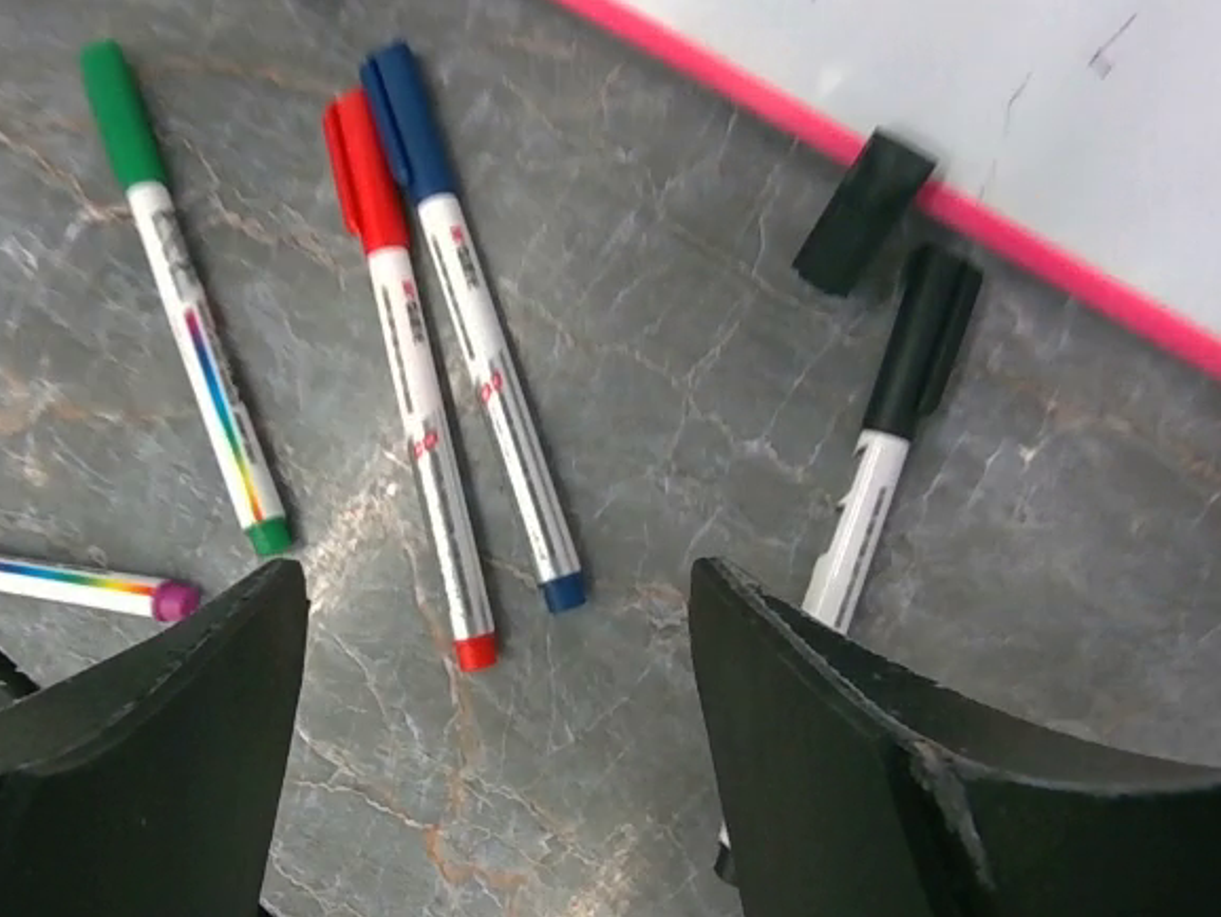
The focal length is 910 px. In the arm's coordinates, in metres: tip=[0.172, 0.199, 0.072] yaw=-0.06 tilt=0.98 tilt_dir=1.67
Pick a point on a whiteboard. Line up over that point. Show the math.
Whiteboard: pixel (1154, 104)
Spot straight below the gripper: (557, 569)
Offset right in the picture ≈ 0.106 m
Offset up in the picture ≈ 0.076 m
Picture right, in the arm's axes = (cos(yaw), sin(yaw)) = (cos(-0.06), sin(-0.06)) = (0.998, -0.060)
Picture up, in the arm's axes = (-sin(yaw), cos(yaw)) = (0.060, 0.998)
Move = offset right × picture right + offset up × picture up = 0.106 × (0.998, -0.060) + 0.076 × (0.060, 0.998) = (0.110, 0.069) m
Target = tip + move = (0.172, 0.199) + (0.110, 0.069) = (0.282, 0.268) m
Distance to move = √(0.110² + 0.069²) = 0.130 m
Lined up before the move (within 0.02 m)? 0.130 ≥ 0.02, so no
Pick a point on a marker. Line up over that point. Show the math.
Marker: pixel (389, 68)
Spot straight below the gripper: (557, 569)
Offset right in the picture ≈ -0.038 m
Offset up in the picture ≈ 0.118 m
Picture right, in the arm's axes = (cos(yaw), sin(yaw)) = (cos(-0.06), sin(-0.06)) = (0.998, -0.060)
Picture up, in the arm's axes = (-sin(yaw), cos(yaw)) = (0.060, 0.998)
Move = offset right × picture right + offset up × picture up = -0.038 × (0.998, -0.060) + 0.118 × (0.060, 0.998) = (-0.031, 0.120) m
Target = tip + move = (0.172, 0.199) + (-0.031, 0.120) = (0.141, 0.319) m
Distance to move = √((-0.031)² + 0.120²) = 0.124 m
Lined up before the move (within 0.02 m)? 0.124 ≥ 0.02, so no
